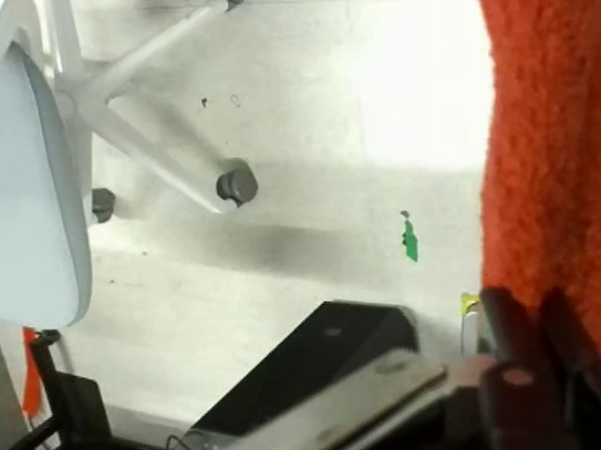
**What's the z-distance of point 227,232 from the camera? I need it in m. Leave out the unit.**
1.64

**Estimate how far from the lens point 0,94 is. I need it in m. Leave out the unit.**
1.15

**Compare point 272,401 with point 163,11: which one is closer to the camera?**
point 272,401

**Which sits closer to the camera, point 534,270 or point 451,437, in this frame?**
point 451,437

**From the camera, how far is point 275,359? I need it in m. Leave out the unit.**
1.38

**How far are point 272,401 and point 0,94 from each other? I need it in m. Leave out the unit.**
0.58

